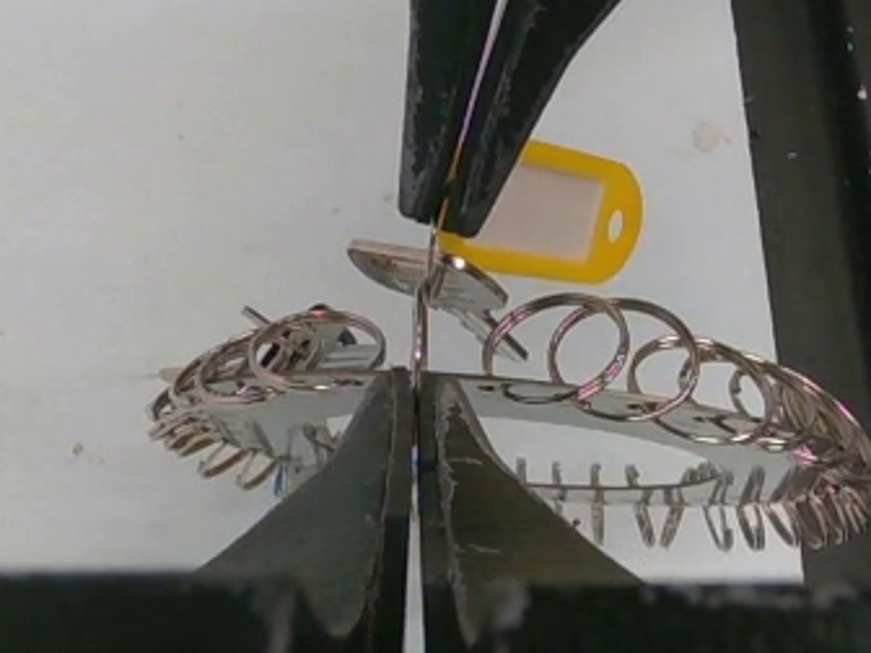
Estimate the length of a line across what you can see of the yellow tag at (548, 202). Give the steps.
Real size: about 2.3 cm
Opposite edges: (530, 276), (562, 148)
Size in pixels = sqrt((562 - 530)^2 + (276 - 148)^2) = 132 px
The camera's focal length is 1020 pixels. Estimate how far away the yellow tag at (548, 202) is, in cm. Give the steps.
Depth = focal length * real size / size in pixels = 1020 * 2.3 / 132 = 17.8 cm
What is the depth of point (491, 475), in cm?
10.4
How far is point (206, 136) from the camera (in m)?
0.400
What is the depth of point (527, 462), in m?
0.345
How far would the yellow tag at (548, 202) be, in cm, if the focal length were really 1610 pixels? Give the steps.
Depth = focal length * real size / size in pixels = 1610 * 2.3 / 132 = 28.1 cm
